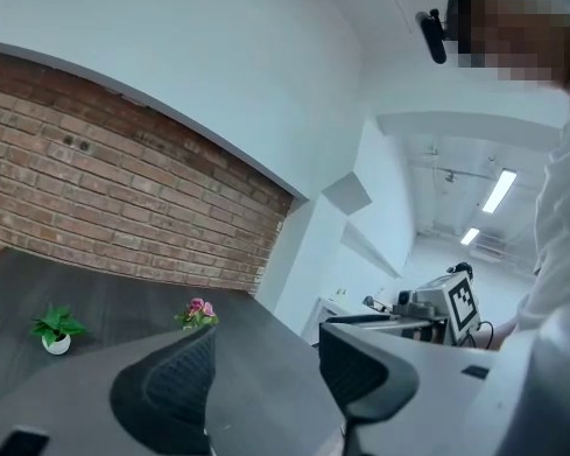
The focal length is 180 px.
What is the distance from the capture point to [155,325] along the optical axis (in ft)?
1.292

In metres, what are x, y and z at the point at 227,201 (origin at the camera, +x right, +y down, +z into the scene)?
(-0.281, -0.136, 0.833)

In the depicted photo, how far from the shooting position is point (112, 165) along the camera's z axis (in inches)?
17.90

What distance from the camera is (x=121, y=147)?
465mm

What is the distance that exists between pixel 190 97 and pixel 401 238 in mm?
3758

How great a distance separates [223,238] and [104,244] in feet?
1.768

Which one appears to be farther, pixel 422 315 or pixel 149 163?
pixel 149 163

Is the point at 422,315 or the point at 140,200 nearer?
the point at 422,315

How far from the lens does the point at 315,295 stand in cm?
121.2

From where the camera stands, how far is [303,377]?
0.455 meters

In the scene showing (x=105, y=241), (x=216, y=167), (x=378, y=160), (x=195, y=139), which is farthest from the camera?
(x=378, y=160)

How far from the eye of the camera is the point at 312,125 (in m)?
0.939

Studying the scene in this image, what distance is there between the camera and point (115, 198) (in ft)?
1.596

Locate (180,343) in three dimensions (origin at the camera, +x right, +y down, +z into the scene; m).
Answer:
(-0.044, 0.049, 0.058)

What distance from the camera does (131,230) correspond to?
546mm

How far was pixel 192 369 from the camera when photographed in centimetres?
5.8

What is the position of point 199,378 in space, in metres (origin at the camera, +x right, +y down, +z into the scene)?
(-0.039, 0.072, 0.061)

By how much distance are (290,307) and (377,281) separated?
9.360ft

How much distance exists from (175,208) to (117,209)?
0.238 meters

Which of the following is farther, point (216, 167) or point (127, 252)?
point (216, 167)

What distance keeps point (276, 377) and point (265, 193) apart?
0.856 meters

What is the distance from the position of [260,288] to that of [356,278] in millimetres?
1677

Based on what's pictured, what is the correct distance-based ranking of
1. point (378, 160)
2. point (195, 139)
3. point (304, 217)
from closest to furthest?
point (195, 139) < point (304, 217) < point (378, 160)
